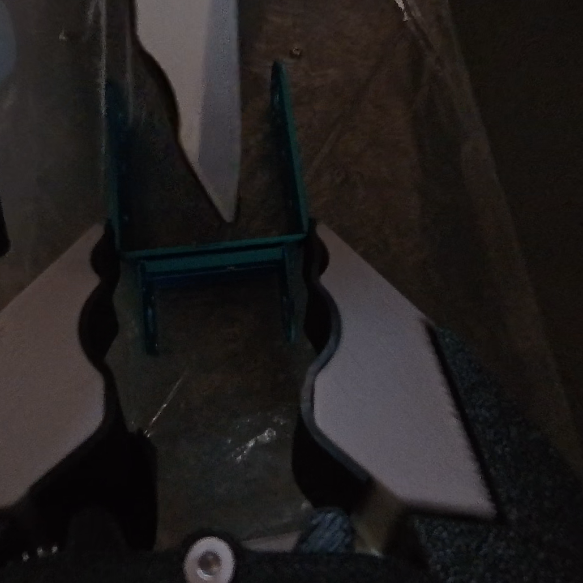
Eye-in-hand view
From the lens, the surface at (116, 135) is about 0.14 metres away.
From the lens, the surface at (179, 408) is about 0.14 metres away.
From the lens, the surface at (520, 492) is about 0.07 metres away.
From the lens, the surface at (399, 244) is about 0.16 metres away.
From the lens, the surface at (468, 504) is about 0.07 metres away.
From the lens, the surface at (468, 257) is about 0.17 metres away.
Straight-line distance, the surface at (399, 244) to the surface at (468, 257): 0.02 metres.
